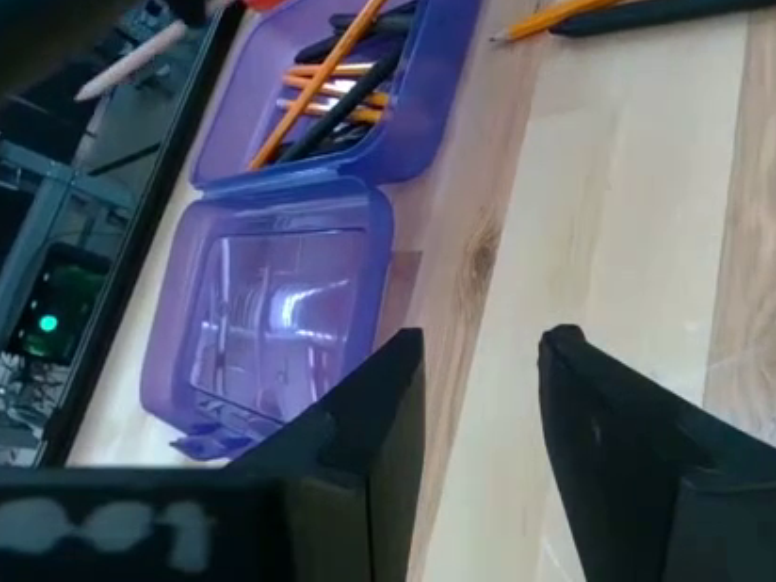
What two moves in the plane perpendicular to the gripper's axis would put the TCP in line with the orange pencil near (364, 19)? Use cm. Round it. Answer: 5 centimetres to the left, 6 centimetres up
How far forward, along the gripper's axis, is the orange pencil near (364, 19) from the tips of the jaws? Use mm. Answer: 267 millimetres
